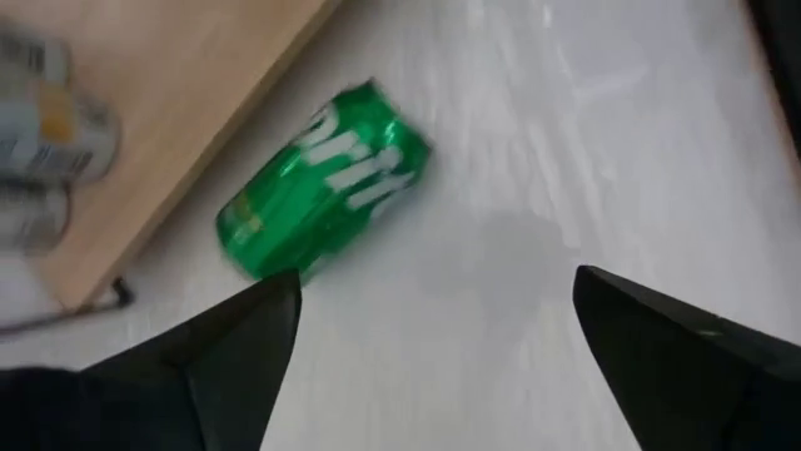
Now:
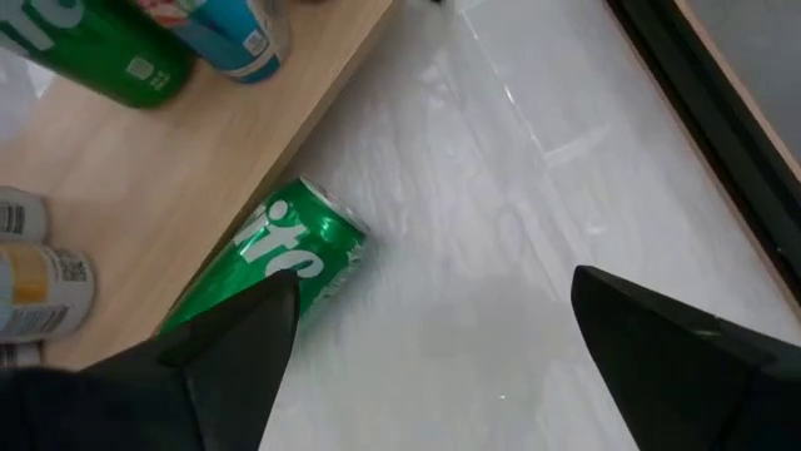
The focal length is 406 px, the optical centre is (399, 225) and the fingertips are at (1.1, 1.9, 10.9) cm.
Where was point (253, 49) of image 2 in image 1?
out of view
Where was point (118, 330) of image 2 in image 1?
[138, 186]
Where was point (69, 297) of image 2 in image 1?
[93, 143]
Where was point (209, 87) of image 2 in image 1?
out of view
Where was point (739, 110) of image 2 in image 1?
out of view
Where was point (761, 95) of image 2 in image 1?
out of view
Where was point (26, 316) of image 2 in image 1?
[52, 155]
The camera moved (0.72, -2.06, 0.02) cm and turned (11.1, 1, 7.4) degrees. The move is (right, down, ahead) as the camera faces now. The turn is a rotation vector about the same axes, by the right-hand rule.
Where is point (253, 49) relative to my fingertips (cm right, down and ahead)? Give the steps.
Same point in image 1: out of view, so can't triangulate
Estimated depth ≈ 22.6 cm
Right of the camera = (x − centre x) × depth / focal length = (253 − 399) × 22.6 / 406 = -8.1 cm
Down from the camera = (y − centre y) × depth / focal length = (49 − 225) × 22.6 / 406 = -9.8 cm
Offset = (right, down, depth) − fingertips = (-8.1, -9.8, 22.6) − (1.1, 1.9, 10.9) = (-9.2, -11.7, 11.7) cm
Would closing now pinch that exact spot? no
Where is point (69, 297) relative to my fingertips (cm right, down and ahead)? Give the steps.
Same point in image 1: (93, 143)
Lens distortion: small
Without the rotation = (93, 143) rotated by (-11.1, -1, -7.4) degrees = (82, 262)
Parallax in y = 262 − 297 = -35 px
Pixels from centre = 262 − 225 = 37 px
Depth = (focal length × move down − pixels from centre × move ahead) / parallax = (406 × (-2.06) − 37 × 0.02) / (-35) = (-836.36 − 0.74) / (-35) = -837.1 / (-35) = 23.9 cm
Right of the camera ≈ -19.7 cm
Down from the camera ≈ 4.3 cm
Offset = (right, down, depth) − fingertips = (-19.7, 4.3, 23.9) − (1.1, 1.9, 10.9) = (-20.8, 2.4, 13.0) cm
Would closing now pinch that exact spot? no
